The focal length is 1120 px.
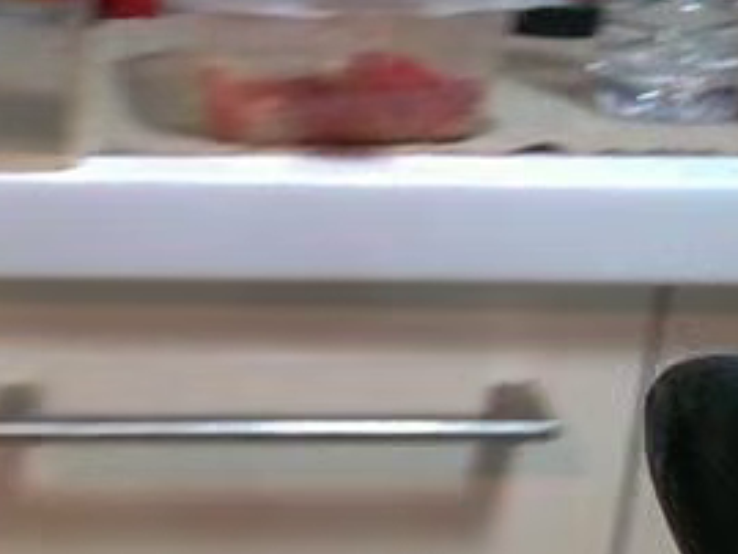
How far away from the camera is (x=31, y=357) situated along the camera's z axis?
0.397m

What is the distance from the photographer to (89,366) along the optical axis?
40.1 centimetres

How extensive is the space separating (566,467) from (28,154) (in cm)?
23.8

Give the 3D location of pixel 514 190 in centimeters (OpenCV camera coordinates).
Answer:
(4.9, -2.9, 39.1)

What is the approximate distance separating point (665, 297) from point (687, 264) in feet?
0.067

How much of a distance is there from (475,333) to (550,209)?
0.055m

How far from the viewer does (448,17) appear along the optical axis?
0.375 meters

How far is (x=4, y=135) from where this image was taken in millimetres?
365

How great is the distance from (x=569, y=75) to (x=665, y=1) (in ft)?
0.347

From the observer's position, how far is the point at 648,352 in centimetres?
43.3

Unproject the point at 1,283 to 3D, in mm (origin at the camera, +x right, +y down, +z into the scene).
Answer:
(-131, 3, 384)

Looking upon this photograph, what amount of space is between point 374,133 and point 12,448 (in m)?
0.180

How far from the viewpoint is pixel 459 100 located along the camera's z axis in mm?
406

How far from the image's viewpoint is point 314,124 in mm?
399

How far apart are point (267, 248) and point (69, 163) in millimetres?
74

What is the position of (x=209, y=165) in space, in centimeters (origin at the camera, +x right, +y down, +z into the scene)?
(-5.7, -3.9, 39.2)

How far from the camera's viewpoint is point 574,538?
1.522ft

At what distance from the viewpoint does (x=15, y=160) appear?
0.370 m
